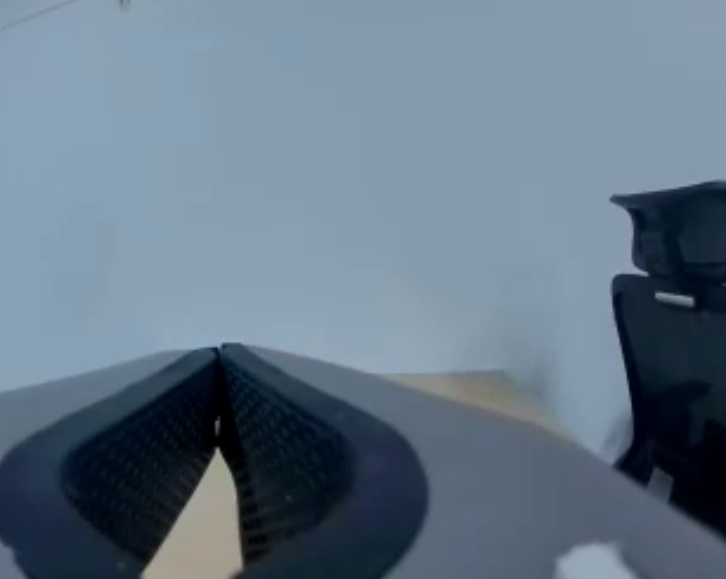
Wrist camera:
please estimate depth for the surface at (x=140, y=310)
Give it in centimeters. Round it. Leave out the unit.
98
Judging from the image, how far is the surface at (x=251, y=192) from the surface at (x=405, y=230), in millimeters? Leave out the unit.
440
